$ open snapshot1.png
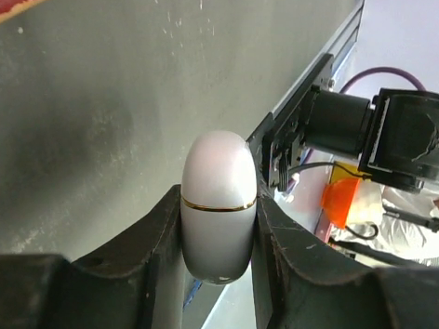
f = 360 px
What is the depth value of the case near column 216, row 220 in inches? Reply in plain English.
3.9 inches or so.
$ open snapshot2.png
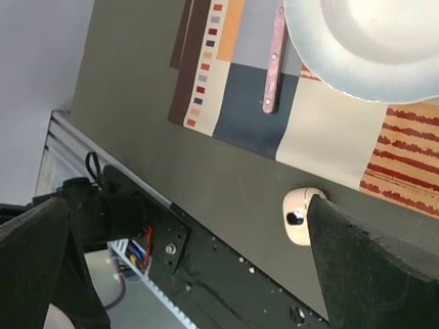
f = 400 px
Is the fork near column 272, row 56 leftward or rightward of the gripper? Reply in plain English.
Hmm, right.
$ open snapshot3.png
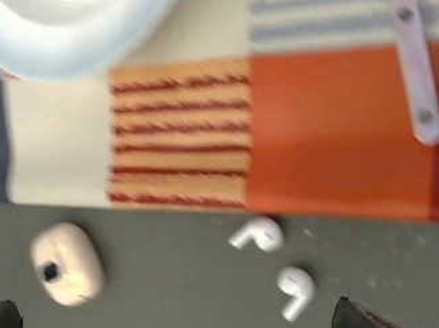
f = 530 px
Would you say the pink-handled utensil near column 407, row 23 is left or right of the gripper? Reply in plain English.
right
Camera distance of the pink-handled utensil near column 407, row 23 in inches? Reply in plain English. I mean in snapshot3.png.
The pink-handled utensil near column 407, row 23 sits about 9.2 inches away.
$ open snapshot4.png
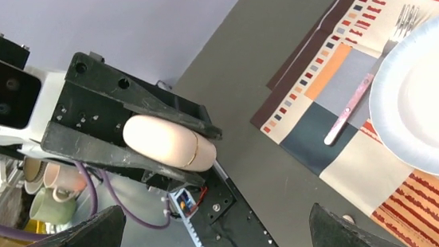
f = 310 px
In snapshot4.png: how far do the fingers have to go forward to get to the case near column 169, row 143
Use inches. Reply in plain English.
1.5 inches ahead.
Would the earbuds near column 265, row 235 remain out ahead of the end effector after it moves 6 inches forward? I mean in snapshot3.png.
no
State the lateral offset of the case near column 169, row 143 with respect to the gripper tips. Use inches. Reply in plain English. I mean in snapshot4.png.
It comes to 1.0 inches to the left.
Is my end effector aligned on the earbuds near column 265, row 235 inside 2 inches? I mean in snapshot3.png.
no
